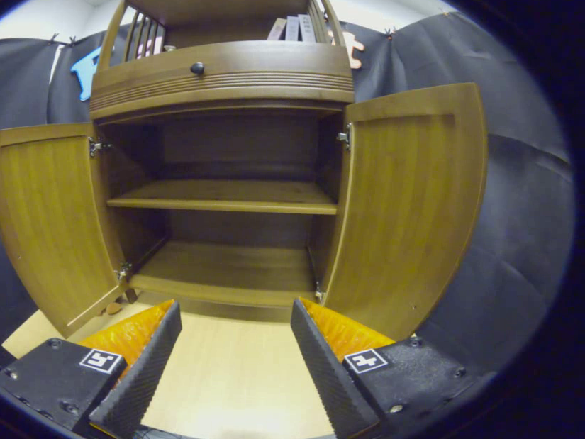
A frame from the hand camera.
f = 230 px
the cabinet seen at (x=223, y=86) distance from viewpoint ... 323 mm
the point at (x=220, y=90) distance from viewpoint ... 325 mm
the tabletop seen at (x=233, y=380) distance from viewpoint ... 365 mm
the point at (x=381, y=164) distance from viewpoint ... 294 mm
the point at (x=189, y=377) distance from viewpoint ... 343 mm
